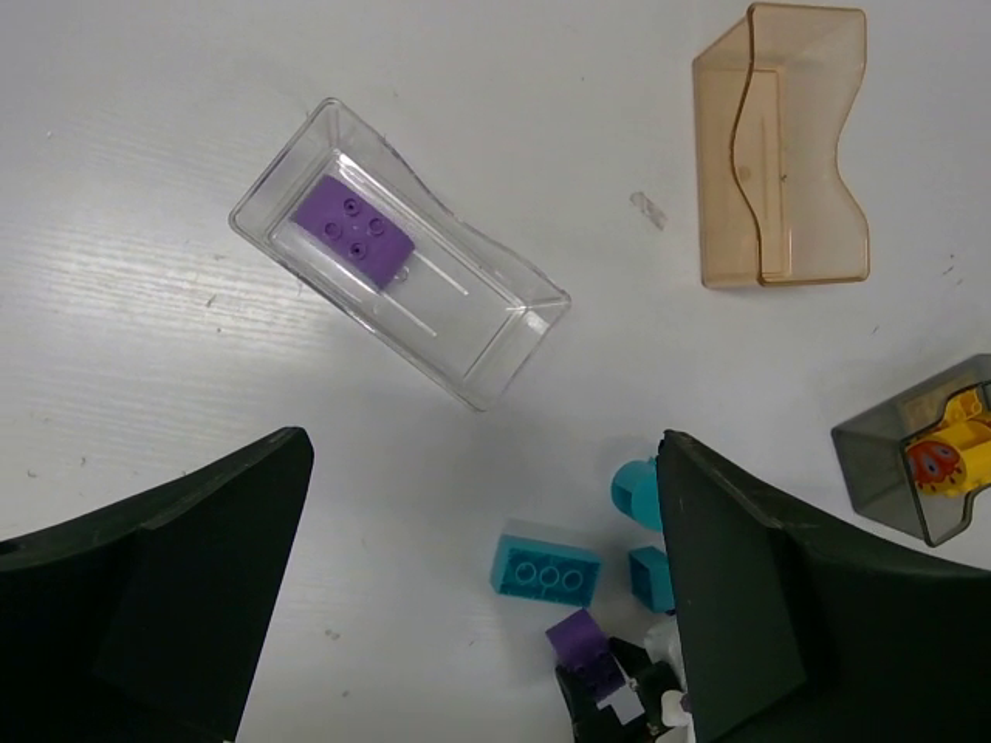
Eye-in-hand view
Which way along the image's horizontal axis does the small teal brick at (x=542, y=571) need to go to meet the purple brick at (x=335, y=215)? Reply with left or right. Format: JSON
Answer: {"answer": "left"}
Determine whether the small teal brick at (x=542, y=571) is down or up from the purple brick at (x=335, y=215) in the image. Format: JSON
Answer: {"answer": "down"}
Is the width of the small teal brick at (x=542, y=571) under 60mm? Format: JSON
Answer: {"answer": true}
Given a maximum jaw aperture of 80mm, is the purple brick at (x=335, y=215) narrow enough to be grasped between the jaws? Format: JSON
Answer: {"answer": true}
